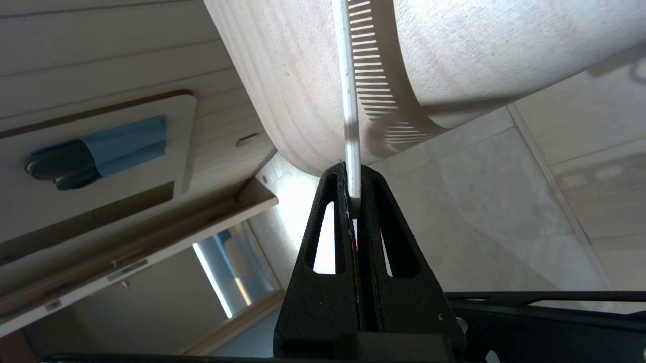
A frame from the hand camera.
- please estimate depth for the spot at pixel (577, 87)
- 707 mm
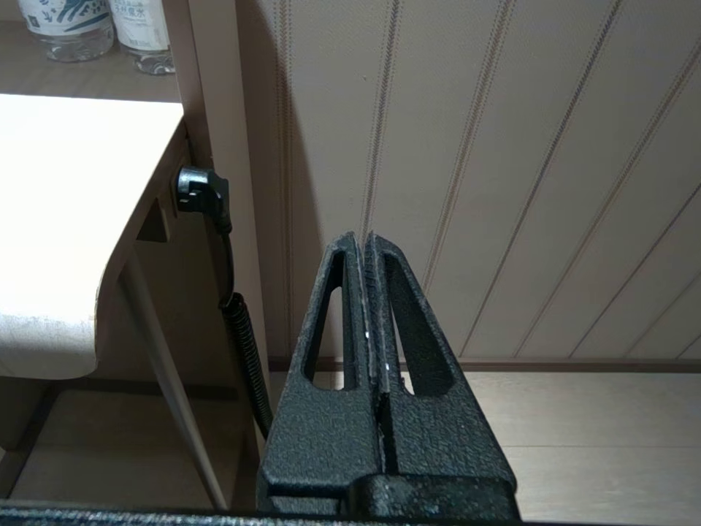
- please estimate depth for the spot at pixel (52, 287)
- 274 mm
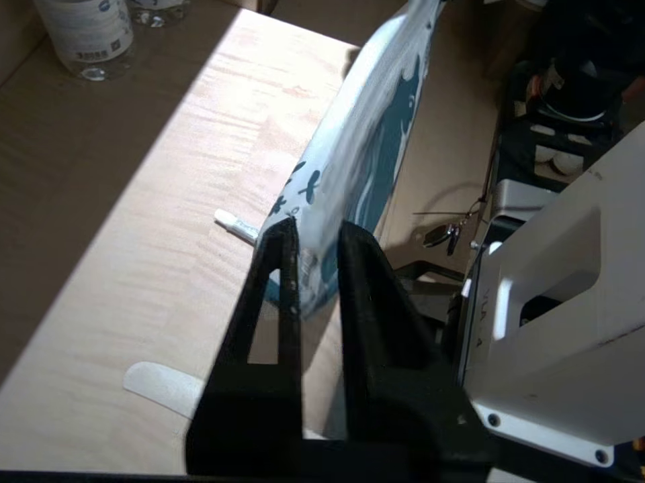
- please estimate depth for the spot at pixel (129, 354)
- 286 mm
